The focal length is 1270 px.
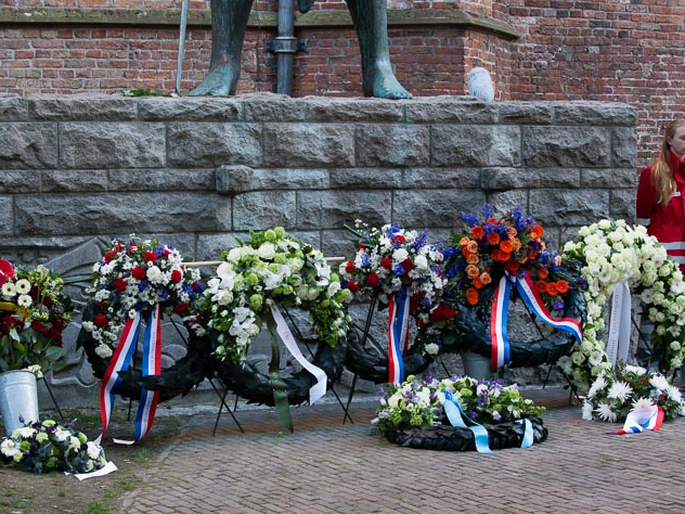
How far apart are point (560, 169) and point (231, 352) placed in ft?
10.7

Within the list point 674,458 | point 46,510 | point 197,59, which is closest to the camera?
point 46,510

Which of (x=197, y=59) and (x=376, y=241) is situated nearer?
(x=376, y=241)

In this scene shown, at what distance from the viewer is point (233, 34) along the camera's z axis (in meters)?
8.97

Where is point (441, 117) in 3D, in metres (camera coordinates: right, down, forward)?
(0.70, -0.98, 8.90)

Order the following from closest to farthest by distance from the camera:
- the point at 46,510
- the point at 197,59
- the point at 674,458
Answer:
the point at 46,510, the point at 674,458, the point at 197,59

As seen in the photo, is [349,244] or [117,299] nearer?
[117,299]

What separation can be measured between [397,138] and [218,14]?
60.9 inches

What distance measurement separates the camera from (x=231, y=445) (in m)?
7.17

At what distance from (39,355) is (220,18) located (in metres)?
3.00

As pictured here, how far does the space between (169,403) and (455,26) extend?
7.01 metres

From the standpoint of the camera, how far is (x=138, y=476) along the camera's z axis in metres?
6.39

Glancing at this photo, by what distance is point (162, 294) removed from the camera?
284 inches

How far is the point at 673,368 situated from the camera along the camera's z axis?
894cm

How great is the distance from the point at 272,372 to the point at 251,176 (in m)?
1.55

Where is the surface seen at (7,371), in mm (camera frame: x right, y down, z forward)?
(-1863, 635, 6993)

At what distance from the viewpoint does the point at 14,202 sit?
26.5 feet

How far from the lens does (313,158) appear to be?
8623 millimetres

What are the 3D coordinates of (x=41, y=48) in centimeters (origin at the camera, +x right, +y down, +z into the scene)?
(-329, -228, 1379)

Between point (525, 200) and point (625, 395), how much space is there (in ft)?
6.36

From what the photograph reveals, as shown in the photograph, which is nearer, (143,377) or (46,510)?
(46,510)

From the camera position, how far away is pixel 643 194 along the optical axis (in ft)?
32.5

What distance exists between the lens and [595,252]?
27.5 feet
